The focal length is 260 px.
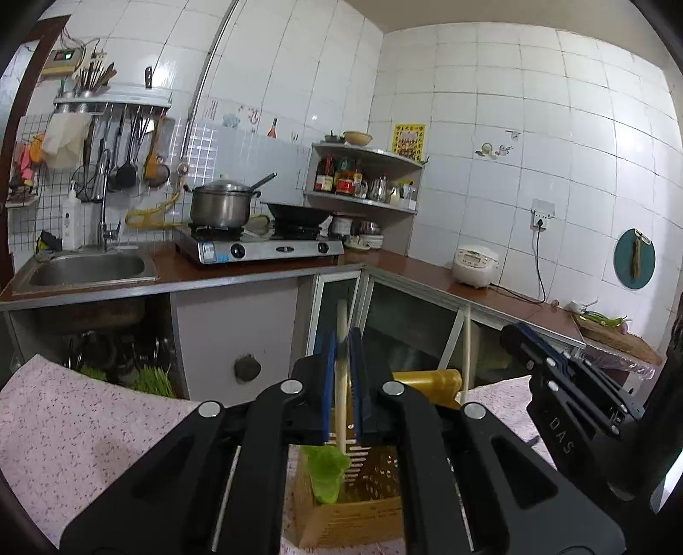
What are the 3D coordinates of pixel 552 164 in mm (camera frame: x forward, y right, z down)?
(1079, 1238, -635)

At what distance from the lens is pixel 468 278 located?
1.189 m

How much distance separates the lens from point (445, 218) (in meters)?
1.584

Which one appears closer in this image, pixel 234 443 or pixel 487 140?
pixel 234 443

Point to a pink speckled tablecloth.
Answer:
(86, 431)

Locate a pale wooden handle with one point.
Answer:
(340, 410)

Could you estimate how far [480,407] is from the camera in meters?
0.065

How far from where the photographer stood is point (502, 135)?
4.112ft

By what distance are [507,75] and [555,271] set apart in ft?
4.309

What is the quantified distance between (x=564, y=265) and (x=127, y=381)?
2.330 metres

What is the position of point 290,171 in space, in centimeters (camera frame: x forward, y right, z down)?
(152.1, -31.0, -62.0)

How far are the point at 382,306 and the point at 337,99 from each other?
1.444 metres

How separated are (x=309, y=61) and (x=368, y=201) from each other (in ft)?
3.413

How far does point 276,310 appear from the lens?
1072mm

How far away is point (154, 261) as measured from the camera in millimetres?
763

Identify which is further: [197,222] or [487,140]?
[487,140]

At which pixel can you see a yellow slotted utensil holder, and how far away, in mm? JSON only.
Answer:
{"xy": [372, 478], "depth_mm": 202}

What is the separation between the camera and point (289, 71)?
48.69 inches

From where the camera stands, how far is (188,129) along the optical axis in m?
0.947

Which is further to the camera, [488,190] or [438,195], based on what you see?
[438,195]
